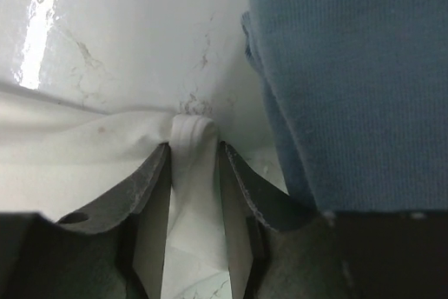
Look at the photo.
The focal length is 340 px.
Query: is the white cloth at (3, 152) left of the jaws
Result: Yes
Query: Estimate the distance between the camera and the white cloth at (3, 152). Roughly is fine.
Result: Approx. 154 mm
